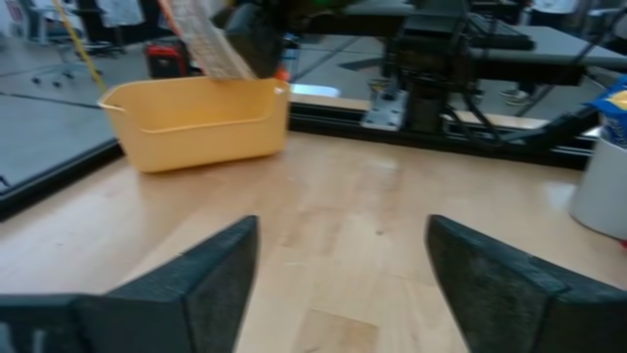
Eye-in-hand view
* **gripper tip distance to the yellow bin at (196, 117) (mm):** 387
